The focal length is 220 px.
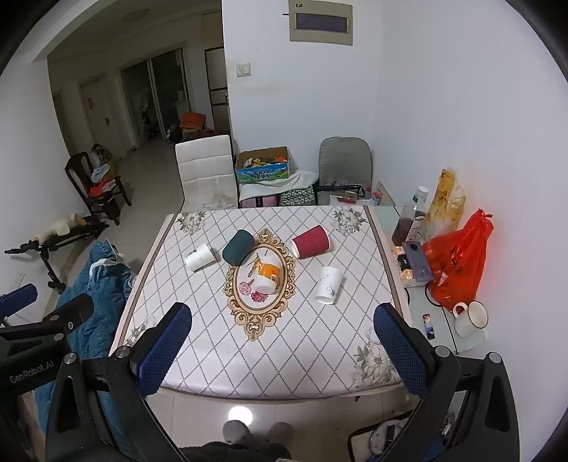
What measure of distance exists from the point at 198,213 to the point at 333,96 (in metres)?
1.110

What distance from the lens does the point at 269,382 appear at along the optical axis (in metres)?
0.449

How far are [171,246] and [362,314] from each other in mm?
712

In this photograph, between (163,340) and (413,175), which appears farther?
(413,175)

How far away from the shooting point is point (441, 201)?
2.067ft

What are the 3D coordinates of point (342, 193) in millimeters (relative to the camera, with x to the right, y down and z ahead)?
(414, -329, 1445)

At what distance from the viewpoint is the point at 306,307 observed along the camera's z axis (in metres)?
0.593

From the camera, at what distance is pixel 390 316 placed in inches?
3.65

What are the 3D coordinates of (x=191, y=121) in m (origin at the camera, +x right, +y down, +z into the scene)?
(-1.734, -2.294, 3.468)

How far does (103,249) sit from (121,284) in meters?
0.275

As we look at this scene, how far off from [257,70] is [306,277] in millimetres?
1259

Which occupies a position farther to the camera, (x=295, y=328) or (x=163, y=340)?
(x=295, y=328)

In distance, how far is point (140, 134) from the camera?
3.892 m

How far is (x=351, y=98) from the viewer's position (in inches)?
45.94

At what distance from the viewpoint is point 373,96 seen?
112.9 centimetres

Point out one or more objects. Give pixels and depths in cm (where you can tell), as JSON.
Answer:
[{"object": "grey panel", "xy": [321, 21]}, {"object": "switch plate", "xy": [243, 69], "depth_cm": 104.1}, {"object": "table", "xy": [199, 355], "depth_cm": 49.3}]

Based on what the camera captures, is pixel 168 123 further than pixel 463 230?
Yes

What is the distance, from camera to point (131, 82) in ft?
9.852
